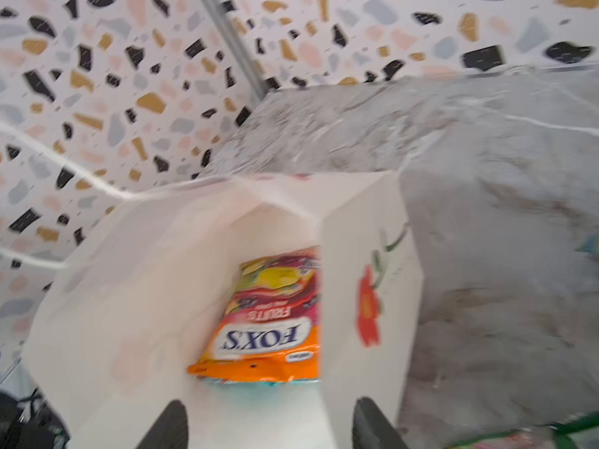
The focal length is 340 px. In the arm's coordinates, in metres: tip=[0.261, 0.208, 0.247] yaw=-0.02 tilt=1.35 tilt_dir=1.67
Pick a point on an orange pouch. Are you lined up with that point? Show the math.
Orange pouch: pixel (266, 333)
Spot straight below the gripper: below the picture
Error right in the picture ≈ -0.082 m
Error up in the picture ≈ 0.129 m
Picture right, in the arm's axes = (cos(yaw), sin(yaw)) = (cos(-0.02), sin(-0.02)) = (1.000, -0.020)
Picture up, in the arm's axes = (-sin(yaw), cos(yaw)) = (0.020, 1.000)
Move = error right * picture right + error up * picture up = -0.082 * (1.000, -0.020) + 0.129 * (0.020, 1.000) = (-0.079, 0.131) m
Goal = tip + move = (0.261, 0.208) + (-0.079, 0.131) = (0.182, 0.339) m
Distance to move = sqrt((-0.079)^2 + 0.131^2) = 0.153 m
Lined up (within 0.02 m)? 0.153 >= 0.02, so no
